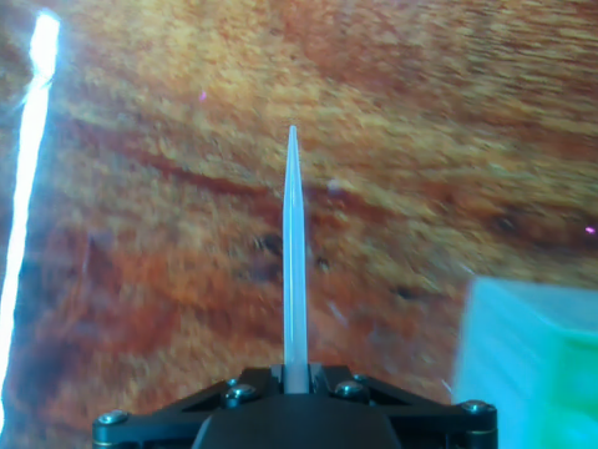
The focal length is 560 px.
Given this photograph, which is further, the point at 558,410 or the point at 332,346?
the point at 332,346

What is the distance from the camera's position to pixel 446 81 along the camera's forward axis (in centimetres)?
32.7

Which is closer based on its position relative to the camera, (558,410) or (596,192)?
(558,410)

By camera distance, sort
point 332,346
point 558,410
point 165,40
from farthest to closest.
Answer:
1. point 332,346
2. point 165,40
3. point 558,410

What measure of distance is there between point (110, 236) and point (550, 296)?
25.5 centimetres

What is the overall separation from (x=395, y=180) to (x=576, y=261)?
0.119m

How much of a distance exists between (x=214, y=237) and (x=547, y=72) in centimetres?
21.8

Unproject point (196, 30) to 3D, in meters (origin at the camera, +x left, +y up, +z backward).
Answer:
(0.060, 0.112, -0.328)

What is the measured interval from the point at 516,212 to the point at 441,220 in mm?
44

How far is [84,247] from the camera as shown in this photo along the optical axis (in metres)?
0.345

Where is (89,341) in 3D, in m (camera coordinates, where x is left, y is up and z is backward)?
(0.130, -0.072, -0.353)

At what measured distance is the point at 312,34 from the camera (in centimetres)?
32.6

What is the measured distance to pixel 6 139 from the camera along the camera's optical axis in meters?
0.338

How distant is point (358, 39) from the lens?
1.069ft

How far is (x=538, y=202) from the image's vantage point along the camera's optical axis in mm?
335

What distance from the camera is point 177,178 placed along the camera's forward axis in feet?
1.111

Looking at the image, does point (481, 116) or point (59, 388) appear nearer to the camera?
point (481, 116)

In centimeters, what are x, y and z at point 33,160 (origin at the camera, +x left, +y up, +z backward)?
(15.9, 3.8, -33.9)

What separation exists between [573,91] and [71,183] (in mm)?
301

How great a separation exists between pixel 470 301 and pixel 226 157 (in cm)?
17.1

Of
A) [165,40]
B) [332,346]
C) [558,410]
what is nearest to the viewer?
[558,410]

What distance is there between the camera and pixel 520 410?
0.239 metres

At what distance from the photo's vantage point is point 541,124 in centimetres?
32.9
